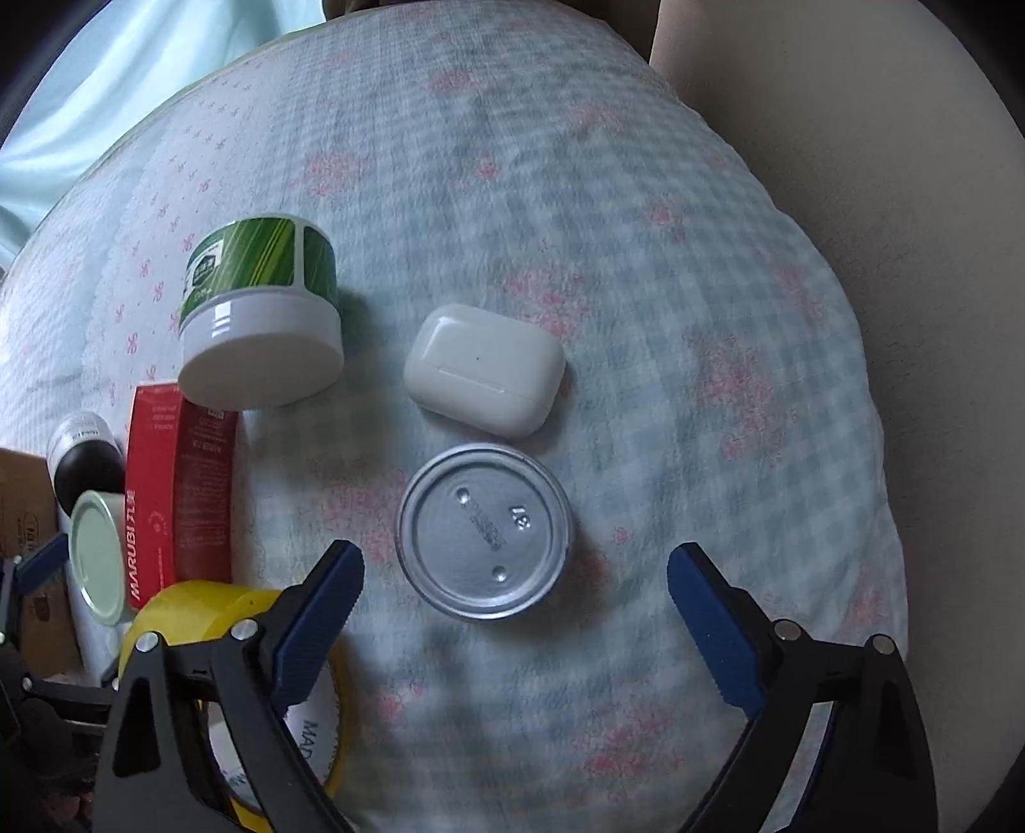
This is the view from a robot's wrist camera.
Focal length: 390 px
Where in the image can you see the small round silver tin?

<485, 530>

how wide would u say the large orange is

I don't see any large orange in this image.

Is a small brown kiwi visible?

nope

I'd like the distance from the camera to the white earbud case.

about 0.139 metres

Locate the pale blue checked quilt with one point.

<642, 269>

